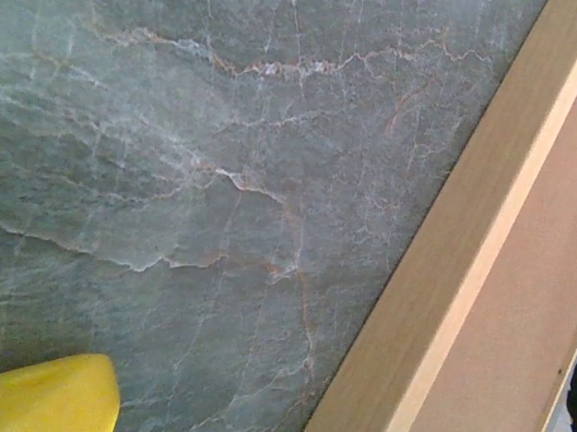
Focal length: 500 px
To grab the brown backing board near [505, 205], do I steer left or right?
Right

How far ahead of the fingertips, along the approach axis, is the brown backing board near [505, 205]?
90mm

